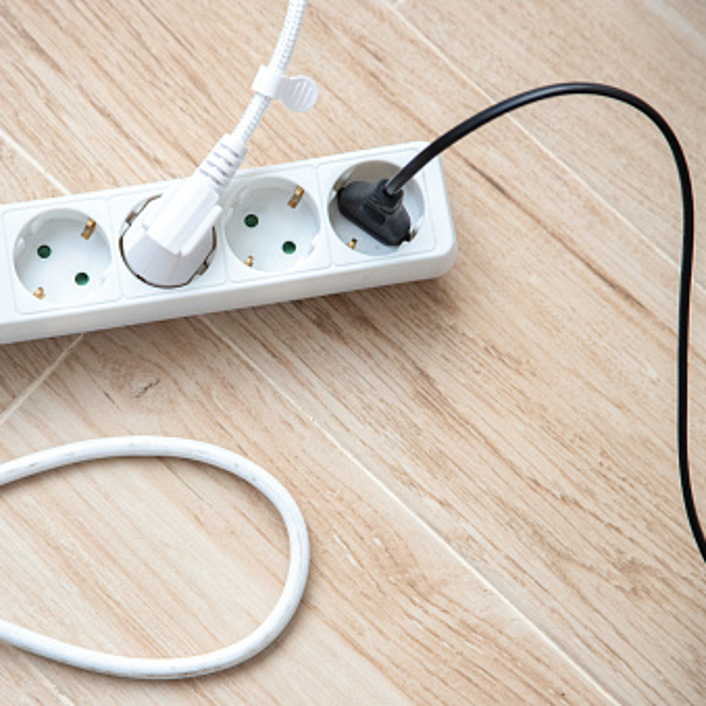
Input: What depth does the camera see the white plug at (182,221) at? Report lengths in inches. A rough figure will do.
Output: 23in.
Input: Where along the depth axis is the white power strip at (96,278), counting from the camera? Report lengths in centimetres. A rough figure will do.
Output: 63cm.
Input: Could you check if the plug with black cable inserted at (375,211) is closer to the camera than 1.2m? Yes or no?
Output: Yes.
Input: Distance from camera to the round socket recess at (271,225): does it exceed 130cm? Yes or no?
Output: No.
